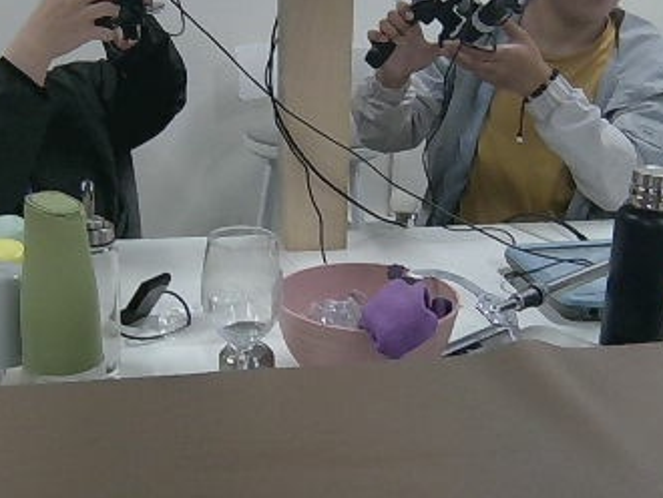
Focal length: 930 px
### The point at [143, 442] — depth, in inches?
26.4

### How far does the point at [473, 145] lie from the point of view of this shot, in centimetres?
172.4

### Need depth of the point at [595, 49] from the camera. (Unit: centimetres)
166.5

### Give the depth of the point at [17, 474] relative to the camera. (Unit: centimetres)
62.6

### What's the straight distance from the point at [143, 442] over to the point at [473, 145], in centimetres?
117.2

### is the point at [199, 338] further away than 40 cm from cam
yes

